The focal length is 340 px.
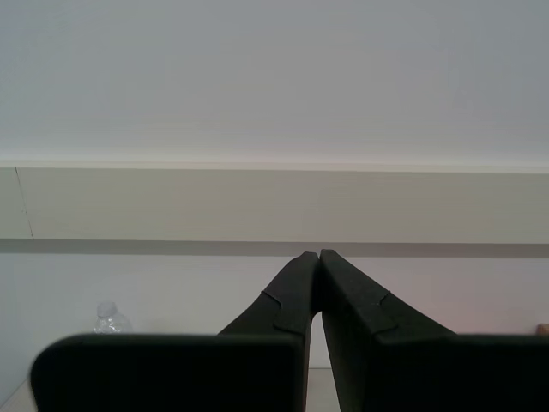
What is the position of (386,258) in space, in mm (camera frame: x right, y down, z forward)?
(174, 82, 558)

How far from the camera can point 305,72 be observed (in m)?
0.464

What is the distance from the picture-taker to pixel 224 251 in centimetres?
56.3

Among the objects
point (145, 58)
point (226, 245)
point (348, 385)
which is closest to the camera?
point (348, 385)

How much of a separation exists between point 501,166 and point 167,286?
0.575 metres

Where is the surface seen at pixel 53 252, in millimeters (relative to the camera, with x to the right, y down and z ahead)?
(-384, 74, 562)

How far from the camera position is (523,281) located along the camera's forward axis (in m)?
0.579

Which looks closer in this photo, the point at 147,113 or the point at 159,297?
the point at 147,113

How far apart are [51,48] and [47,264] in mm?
346

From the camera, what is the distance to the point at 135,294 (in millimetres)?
595

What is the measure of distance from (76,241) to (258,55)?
41.7 centimetres

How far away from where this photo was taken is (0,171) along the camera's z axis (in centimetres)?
47.4

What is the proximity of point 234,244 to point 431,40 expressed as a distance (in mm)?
415

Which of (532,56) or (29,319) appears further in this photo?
(29,319)

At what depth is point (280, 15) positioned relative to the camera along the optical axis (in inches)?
17.40

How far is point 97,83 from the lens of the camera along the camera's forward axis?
0.464 meters

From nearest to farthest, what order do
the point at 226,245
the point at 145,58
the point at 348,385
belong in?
the point at 348,385 < the point at 145,58 < the point at 226,245

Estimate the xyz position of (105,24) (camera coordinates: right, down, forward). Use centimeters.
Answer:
(-23.4, -24.5, 44.1)

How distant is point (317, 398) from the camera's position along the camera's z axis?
570 millimetres

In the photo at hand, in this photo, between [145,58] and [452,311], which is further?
[452,311]

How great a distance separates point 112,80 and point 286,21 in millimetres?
252

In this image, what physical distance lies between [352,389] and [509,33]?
558 mm

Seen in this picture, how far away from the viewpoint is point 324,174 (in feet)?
1.574
